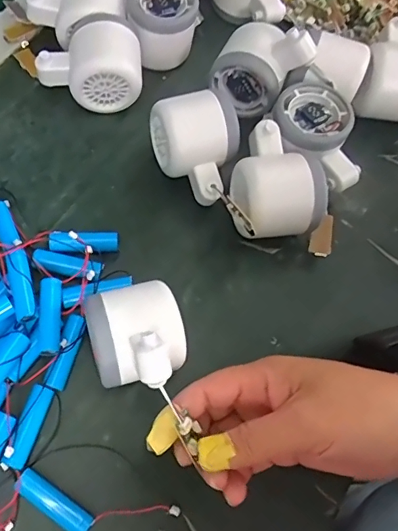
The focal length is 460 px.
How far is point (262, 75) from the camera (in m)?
0.353
